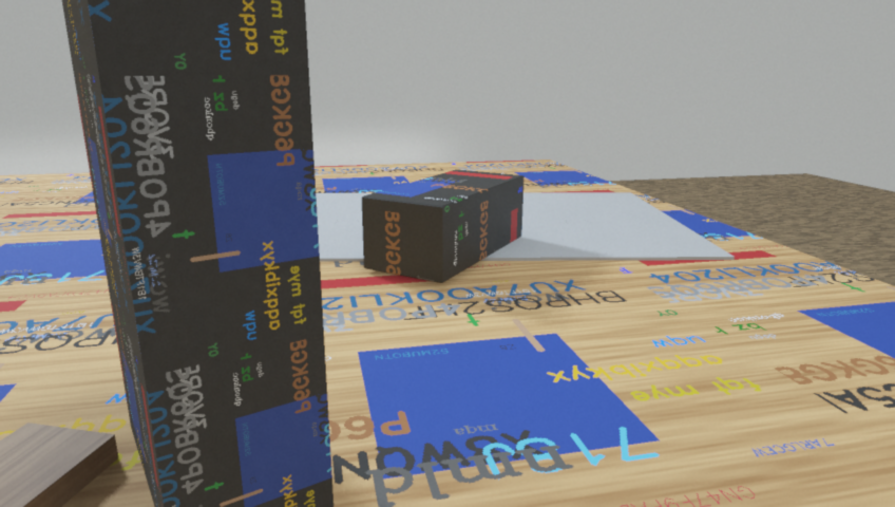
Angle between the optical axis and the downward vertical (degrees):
73
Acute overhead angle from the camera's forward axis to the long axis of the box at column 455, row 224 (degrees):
29
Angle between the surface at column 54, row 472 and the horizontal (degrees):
1
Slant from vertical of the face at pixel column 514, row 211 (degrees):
0
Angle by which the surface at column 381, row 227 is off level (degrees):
90
